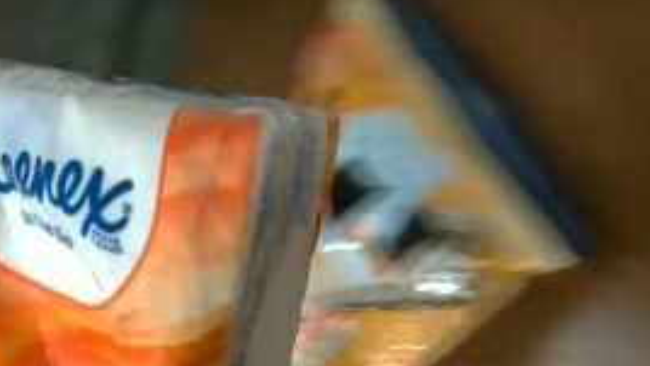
pixel <6, 255> ↔ pixel <107, 132> distance (mm) = 22
pixel <156, 180> camera range (mm) = 82
shallower of pixel <362, 255> and pixel <6, 255> = pixel <6, 255>
distance camera to pixel <117, 323> (mm) = 85
